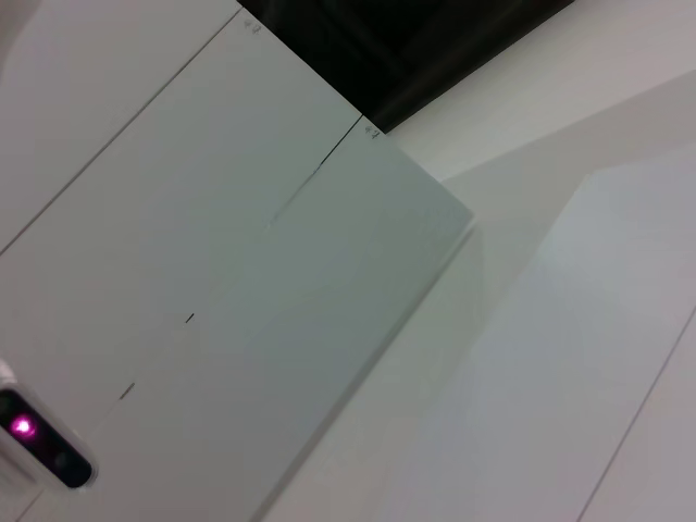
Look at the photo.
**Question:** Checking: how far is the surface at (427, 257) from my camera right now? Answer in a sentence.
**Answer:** It's 46.8 inches away.

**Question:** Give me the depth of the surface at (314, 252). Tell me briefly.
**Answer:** About 44.2 inches.

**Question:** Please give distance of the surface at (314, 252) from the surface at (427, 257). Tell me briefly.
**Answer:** About 8.3 inches, straight-line.

